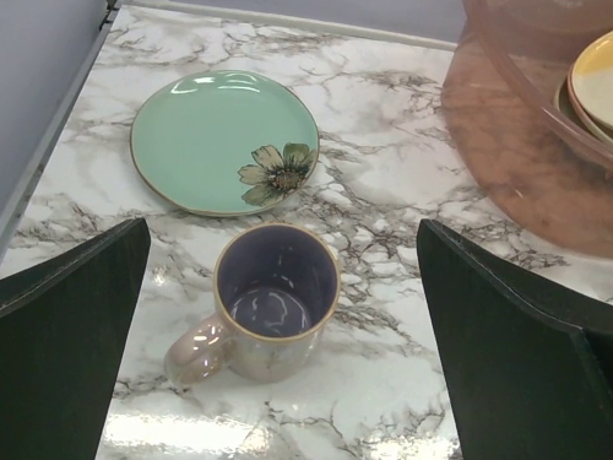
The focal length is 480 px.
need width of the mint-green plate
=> approximately 19.6 cm
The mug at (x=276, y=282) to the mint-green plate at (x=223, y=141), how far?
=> approximately 19.5 cm
